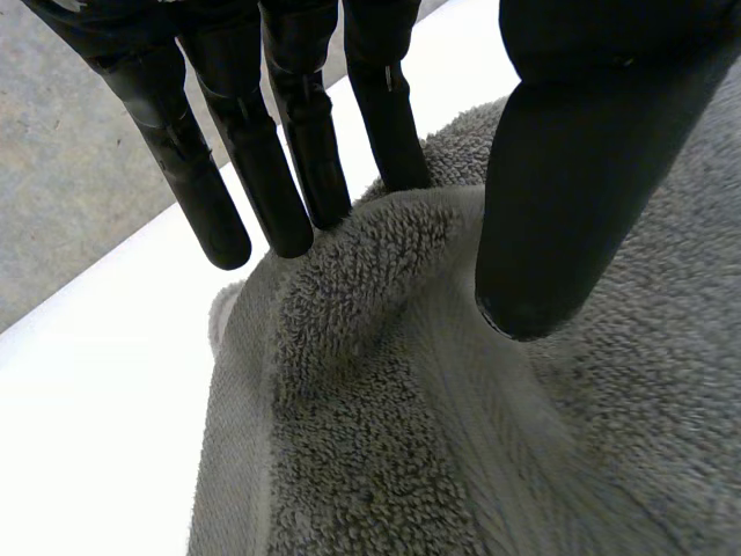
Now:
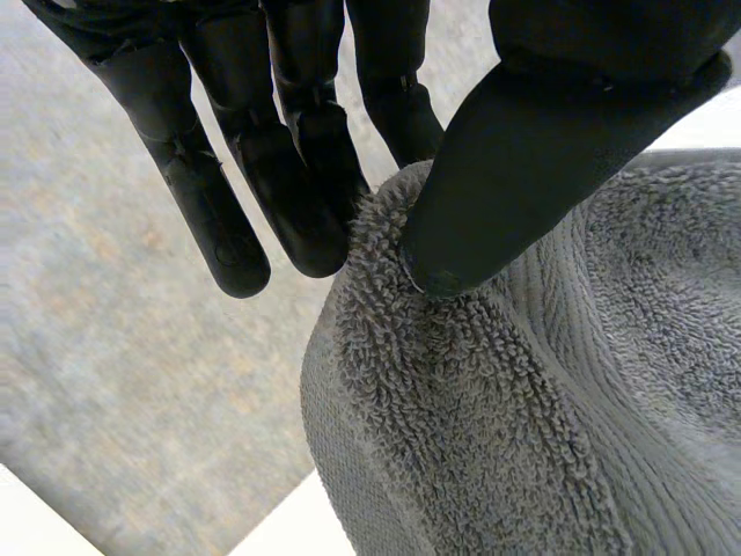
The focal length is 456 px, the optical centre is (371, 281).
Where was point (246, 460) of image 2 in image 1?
[23, 226]
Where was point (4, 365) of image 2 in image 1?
out of view
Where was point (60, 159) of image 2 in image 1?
out of view
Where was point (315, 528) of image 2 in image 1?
[105, 294]
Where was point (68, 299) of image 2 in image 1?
out of view
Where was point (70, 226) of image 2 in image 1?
out of view
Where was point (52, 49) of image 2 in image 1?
out of view
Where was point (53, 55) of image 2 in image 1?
out of view
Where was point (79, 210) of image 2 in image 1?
out of view
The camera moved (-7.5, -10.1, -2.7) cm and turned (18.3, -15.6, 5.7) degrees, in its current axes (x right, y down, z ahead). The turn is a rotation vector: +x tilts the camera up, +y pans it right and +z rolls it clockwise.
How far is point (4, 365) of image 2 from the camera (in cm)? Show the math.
Same point in image 1: out of view, so can't triangulate
Estimated depth ≈ 57.8 cm
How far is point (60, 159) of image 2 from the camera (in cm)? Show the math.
Same point in image 1: out of view, so can't triangulate
Estimated depth ≈ 59.6 cm
